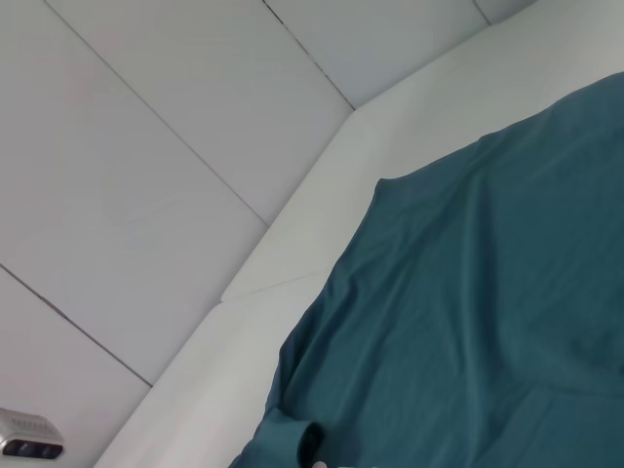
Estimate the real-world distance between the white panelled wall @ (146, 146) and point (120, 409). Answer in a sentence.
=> It's about 0.455 m.
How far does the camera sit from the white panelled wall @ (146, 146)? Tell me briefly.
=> Around 1.067 m.
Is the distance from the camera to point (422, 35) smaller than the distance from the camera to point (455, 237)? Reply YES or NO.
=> NO
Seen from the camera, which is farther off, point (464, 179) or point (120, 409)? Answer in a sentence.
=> Point (120, 409), it's more distant.
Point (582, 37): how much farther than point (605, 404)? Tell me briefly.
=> by 0.418 m
